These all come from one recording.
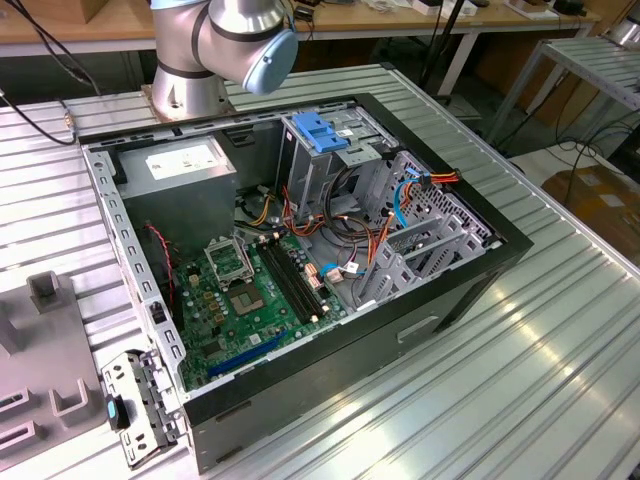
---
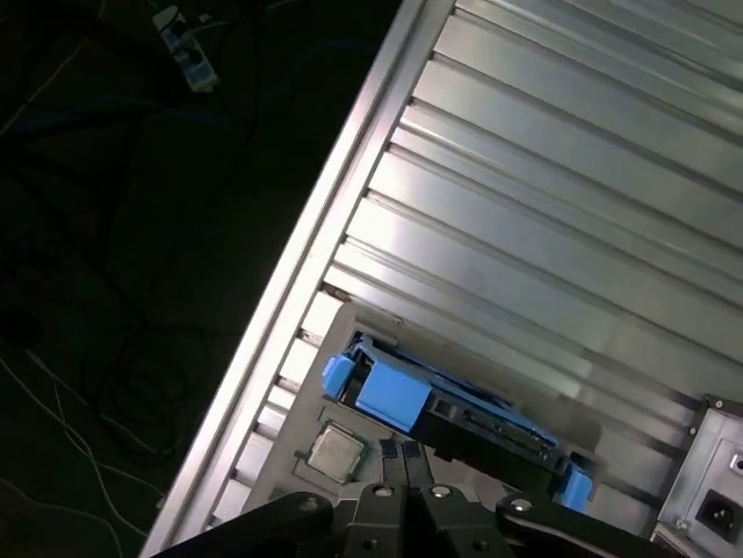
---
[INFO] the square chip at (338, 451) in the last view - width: 4cm
